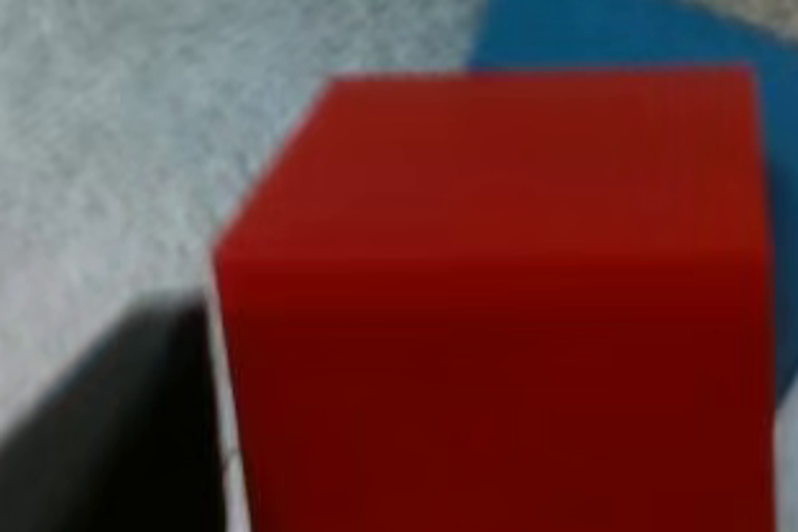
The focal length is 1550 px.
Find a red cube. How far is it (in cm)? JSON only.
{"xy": [500, 377], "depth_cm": 10.4}
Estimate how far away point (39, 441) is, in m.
0.096
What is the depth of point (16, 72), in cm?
19.7
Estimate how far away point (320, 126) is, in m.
0.129
